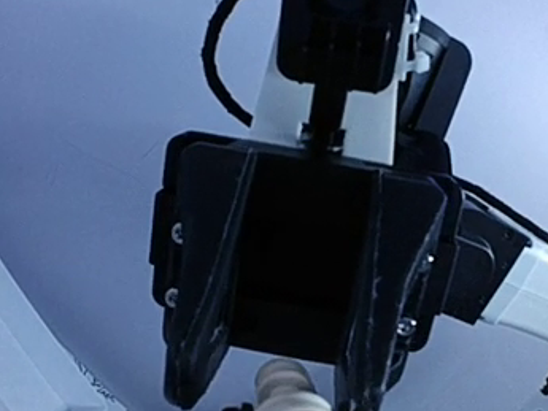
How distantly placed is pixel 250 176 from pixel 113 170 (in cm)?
41.9

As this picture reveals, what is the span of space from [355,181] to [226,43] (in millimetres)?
392

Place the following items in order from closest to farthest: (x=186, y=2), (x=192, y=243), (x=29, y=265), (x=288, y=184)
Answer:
1. (x=192, y=243)
2. (x=288, y=184)
3. (x=186, y=2)
4. (x=29, y=265)

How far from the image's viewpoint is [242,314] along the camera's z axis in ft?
0.58

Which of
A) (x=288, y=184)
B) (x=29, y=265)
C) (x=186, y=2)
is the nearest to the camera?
(x=288, y=184)

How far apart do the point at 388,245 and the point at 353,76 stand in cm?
5.1

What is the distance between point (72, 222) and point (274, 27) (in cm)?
29.3

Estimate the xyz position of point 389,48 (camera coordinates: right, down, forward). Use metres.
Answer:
(0.033, -0.044, 0.146)

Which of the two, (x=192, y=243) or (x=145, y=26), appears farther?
(x=145, y=26)

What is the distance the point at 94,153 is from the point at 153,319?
0.19 metres

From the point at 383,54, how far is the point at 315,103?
1.25 inches

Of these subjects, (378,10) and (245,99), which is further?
(245,99)

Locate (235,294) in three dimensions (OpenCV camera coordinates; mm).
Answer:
(-12, 29, 175)

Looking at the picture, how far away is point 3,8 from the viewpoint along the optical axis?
508mm

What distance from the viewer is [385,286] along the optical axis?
0.12m

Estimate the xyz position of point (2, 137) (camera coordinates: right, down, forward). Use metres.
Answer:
(-0.295, -0.069, 0.534)

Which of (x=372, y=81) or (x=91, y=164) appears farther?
(x=91, y=164)

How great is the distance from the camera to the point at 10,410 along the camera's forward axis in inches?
13.87

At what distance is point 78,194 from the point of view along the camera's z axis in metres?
0.55

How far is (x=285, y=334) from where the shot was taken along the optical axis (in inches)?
6.92

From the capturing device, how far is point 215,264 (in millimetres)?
128

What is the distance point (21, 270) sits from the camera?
0.56 metres

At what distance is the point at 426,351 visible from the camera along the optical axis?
0.58m
